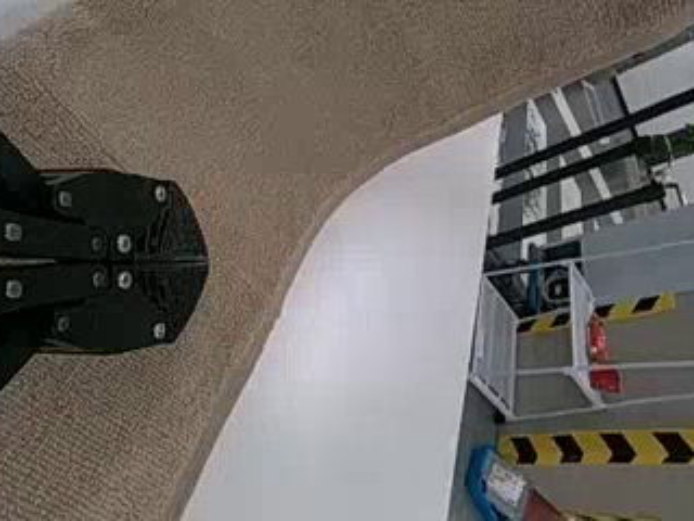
Can you tell if pixel (365, 430) is more than 0.2 m away from the camera?
(A) Yes (B) No
A
Calculate the distance from pixel (365, 430) to pixel (656, 168).
(A) 10.771 m (B) 17.534 m
A
Find the depth of pixel (671, 239).
(A) 2.187 m (B) 1.384 m
A
Is pixel (656, 168) more than 5 m from where the picture was taken?
(A) No (B) Yes
B
Can you estimate how far pixel (671, 239) is from pixel (395, 172)?
(A) 0.510 m (B) 1.091 m (C) 2.333 m
C
